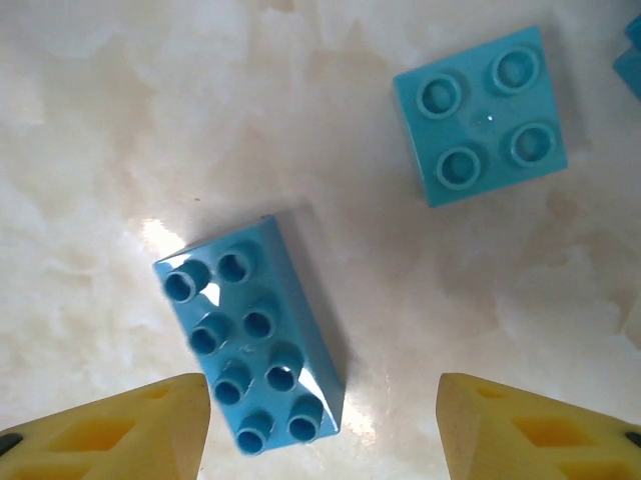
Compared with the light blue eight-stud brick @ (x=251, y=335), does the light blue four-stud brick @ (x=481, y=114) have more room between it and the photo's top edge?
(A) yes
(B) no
(B) no
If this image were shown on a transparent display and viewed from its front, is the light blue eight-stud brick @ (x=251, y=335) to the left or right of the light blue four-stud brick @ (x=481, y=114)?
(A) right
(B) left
(B) left
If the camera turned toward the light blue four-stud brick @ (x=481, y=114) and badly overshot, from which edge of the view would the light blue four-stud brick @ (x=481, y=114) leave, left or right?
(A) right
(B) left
(B) left
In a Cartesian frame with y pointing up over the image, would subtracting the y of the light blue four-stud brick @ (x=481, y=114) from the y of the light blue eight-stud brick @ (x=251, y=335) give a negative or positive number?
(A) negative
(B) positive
(A) negative
